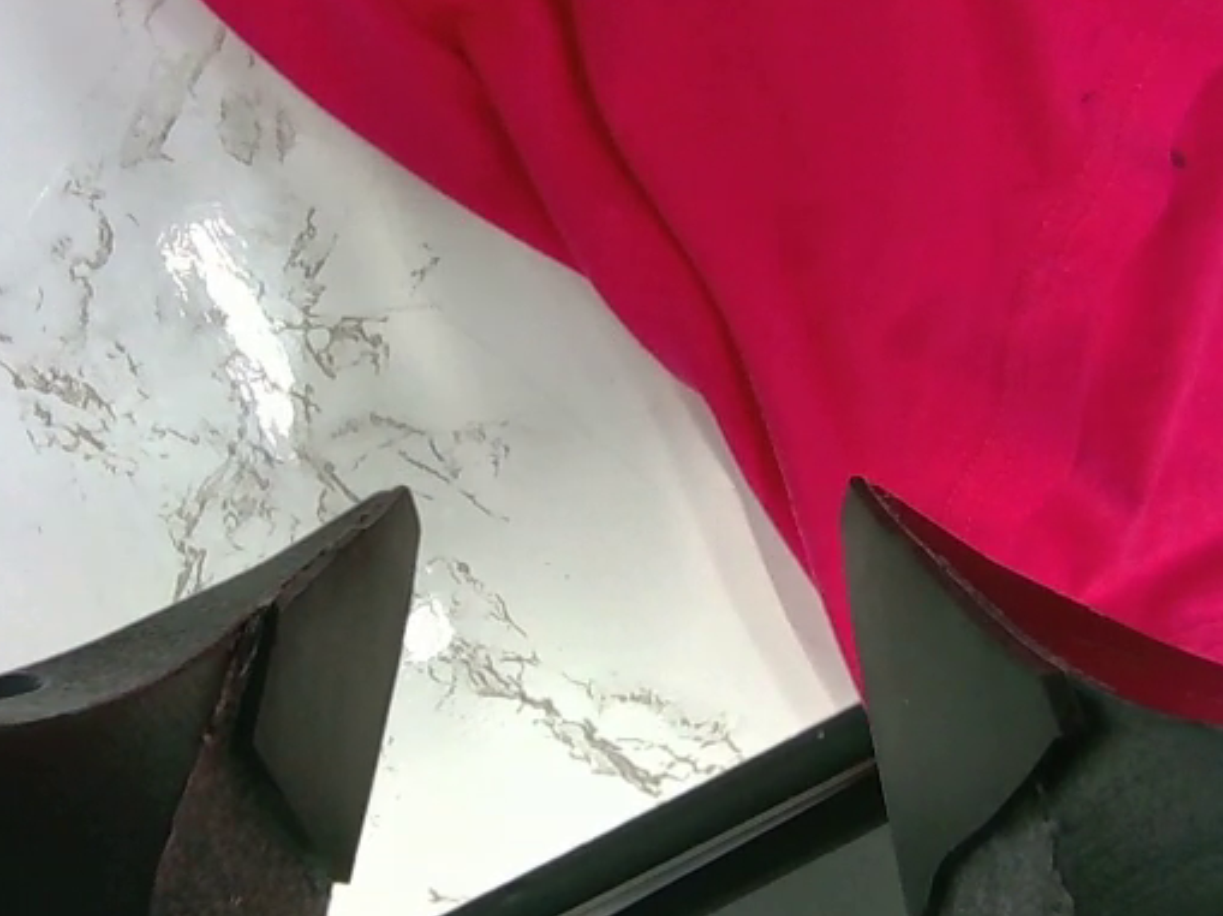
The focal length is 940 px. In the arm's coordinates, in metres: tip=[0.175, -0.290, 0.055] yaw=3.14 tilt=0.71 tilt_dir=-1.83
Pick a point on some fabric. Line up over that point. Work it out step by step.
Fabric: pixel (959, 138)
Where the gripper would land: (579, 445)
Error right in the image ≈ 0.077 m
Error up in the image ≈ 0.060 m
Image right, in the arm's axes = (cos(yaw), sin(yaw)) = (cos(3.14), sin(3.14)) = (-1.000, 0.002)
Image up, in the arm's axes = (-sin(yaw), cos(yaw)) = (-0.002, -1.000)
Move = error right · image right + error up · image up = 0.077 · (-1.000, 0.002) + 0.060 · (-0.002, -1.000) = (-0.077, -0.060) m
Goal = tip + move = (0.175, -0.290) + (-0.077, -0.060) = (0.098, -0.350) m
Distance to move = √((-0.077)² + (-0.060)²) = 0.098 m
Lined up already (within 0.02 m)? 0.098 ≥ 0.02, so no
